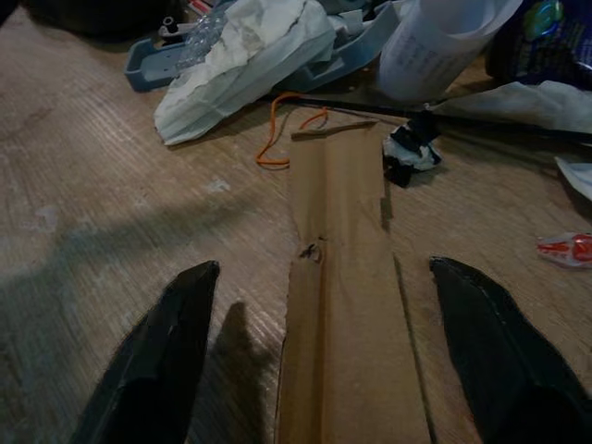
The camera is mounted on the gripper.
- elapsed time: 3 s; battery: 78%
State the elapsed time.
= 3 s
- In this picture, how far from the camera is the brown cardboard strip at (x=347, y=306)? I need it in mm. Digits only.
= 110
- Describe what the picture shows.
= A gripper's two dark fingers are over a wooden surface with a long piece of brown cardboard between them, and crumpled paper, an orange string and other clutter lie beyond it.
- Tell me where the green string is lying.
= The string is orange, not green.
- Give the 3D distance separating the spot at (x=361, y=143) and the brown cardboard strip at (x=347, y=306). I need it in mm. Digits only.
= 78
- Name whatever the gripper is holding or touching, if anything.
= Nothing, as far as can be seen.
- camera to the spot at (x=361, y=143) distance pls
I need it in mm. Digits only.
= 160
